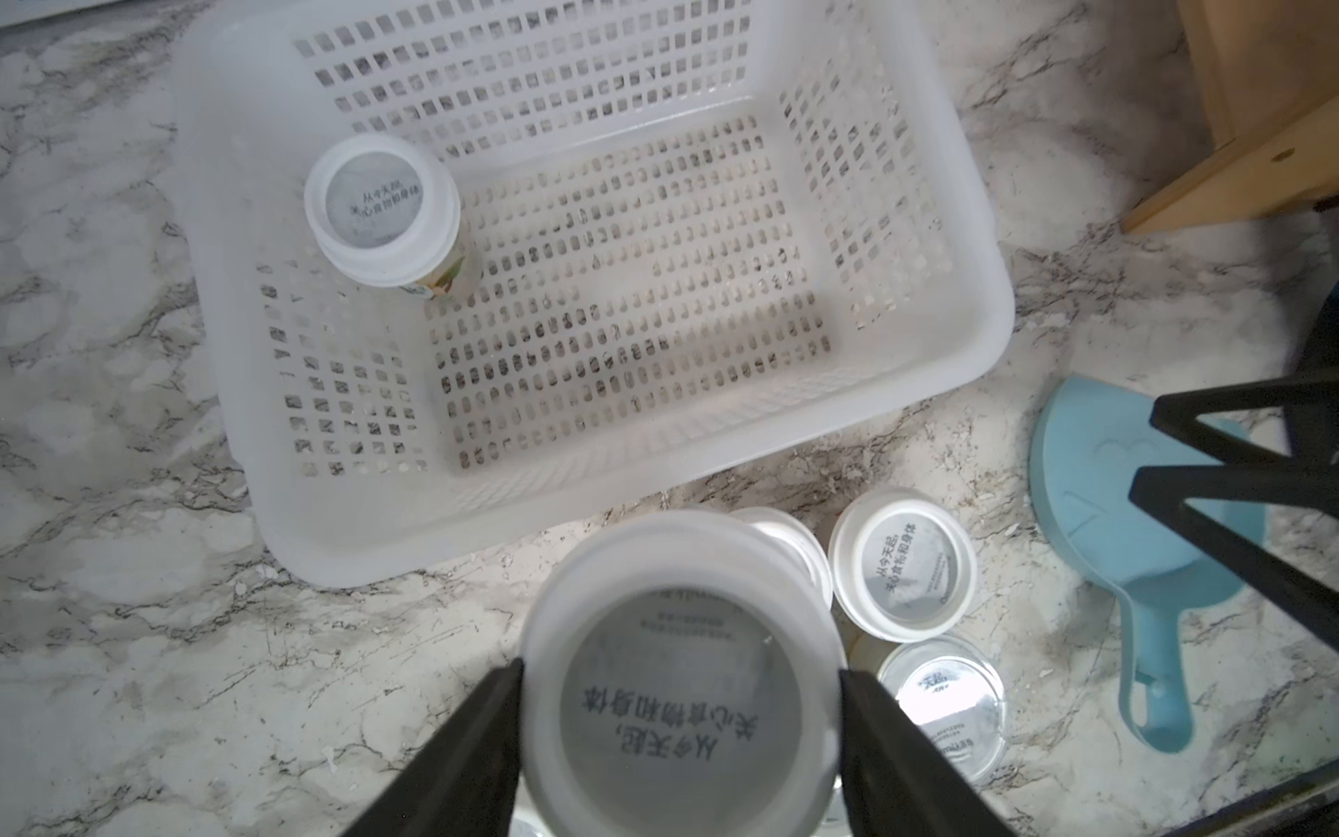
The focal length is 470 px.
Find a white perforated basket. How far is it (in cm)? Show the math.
Pixel: (971, 276)
Edges: (203, 315), (959, 122)
Apparent size = √((959 − 203)² + (315 − 122)²) = 780 px
Actual size ≈ 35.1 cm
Depth = focal length × actual size ÷ apparent size = 470 × 35.1 ÷ 780 = 21.1 cm
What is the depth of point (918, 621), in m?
0.230
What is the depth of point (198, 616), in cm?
28.7
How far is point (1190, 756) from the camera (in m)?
0.301
